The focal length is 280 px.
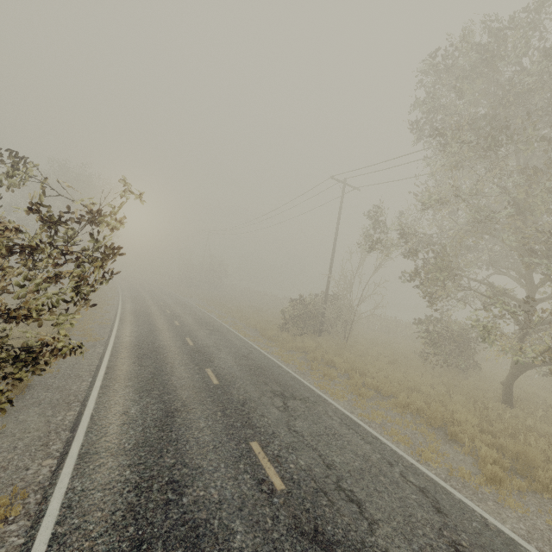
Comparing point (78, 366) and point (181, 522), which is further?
point (78, 366)

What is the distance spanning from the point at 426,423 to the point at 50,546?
9.72 m

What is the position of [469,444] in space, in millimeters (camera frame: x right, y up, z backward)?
(5684, -4950, -8102)

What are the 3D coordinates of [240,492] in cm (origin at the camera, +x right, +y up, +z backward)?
(-65, -392, -498)

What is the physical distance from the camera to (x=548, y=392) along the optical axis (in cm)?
1399

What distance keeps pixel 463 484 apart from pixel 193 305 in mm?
26971

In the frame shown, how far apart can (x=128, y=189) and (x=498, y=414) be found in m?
13.7

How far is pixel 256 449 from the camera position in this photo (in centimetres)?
626

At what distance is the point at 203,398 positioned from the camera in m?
8.48

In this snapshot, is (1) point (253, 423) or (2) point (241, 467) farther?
(1) point (253, 423)

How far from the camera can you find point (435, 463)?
6.88 m

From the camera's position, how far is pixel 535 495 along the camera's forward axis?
627cm

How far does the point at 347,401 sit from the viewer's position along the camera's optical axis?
400 inches

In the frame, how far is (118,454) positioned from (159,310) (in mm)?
18874

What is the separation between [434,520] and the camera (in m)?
4.95

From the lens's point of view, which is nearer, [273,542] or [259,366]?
[273,542]

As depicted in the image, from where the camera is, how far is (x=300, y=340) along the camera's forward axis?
61.1ft

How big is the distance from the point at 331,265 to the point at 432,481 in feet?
50.8

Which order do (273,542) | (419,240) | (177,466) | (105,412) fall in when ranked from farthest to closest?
1. (419,240)
2. (105,412)
3. (177,466)
4. (273,542)

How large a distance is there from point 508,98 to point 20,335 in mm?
21374

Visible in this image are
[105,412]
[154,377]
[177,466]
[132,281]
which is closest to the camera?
[177,466]

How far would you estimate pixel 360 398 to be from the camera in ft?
34.0

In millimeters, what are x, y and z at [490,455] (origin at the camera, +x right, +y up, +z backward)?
(5554, -4660, -7152)
